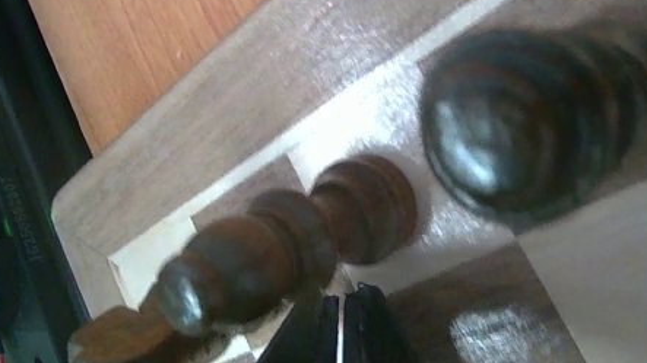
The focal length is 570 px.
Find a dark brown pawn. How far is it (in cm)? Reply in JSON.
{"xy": [254, 260], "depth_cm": 6.2}
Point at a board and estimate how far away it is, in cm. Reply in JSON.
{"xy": [624, 333], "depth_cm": 7.5}
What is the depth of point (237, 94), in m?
0.108
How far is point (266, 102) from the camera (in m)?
0.104
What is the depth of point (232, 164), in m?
0.111
